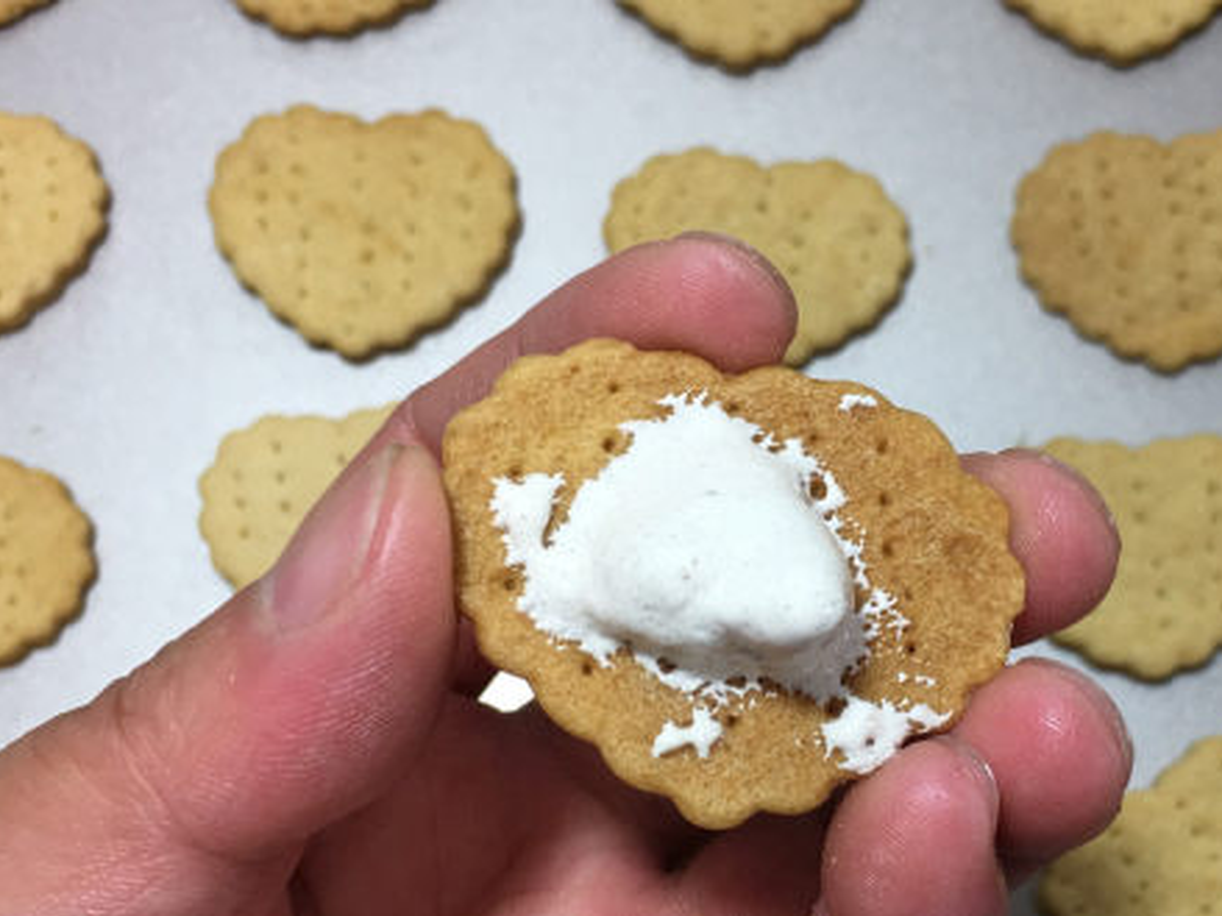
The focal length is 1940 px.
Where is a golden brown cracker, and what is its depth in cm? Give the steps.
Location: (883, 513)
Endpoints: (449, 491), (1006, 636)
Apparent span = sqrt((1006 - 449)^2 + (636 - 491)^2) = 576 px
Actual span: about 5.0 cm
Depth = focal length * actual span / apparent span = 1940 * 5.0 / 576 = 16.8 cm
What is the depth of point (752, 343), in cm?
18.4
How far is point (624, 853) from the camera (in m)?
0.20
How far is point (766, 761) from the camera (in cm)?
16.4
